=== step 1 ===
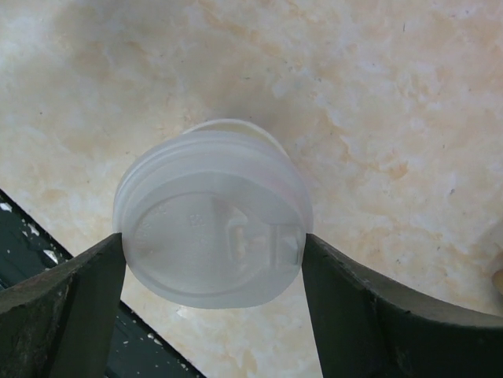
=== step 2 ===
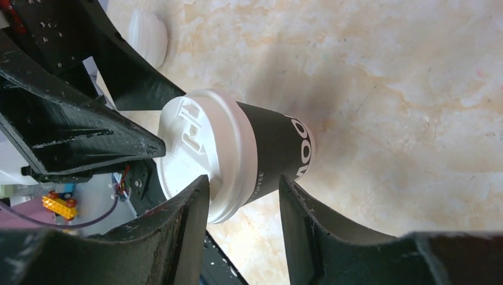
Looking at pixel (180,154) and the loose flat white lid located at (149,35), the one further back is the loose flat white lid located at (149,35).
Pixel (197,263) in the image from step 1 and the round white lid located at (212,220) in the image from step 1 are 0.020 m apart.
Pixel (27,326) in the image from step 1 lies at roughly 0.065 m from the camera.
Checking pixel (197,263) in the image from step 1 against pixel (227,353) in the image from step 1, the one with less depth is pixel (197,263) in the image from step 1.
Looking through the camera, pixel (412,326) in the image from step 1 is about 0.066 m away.
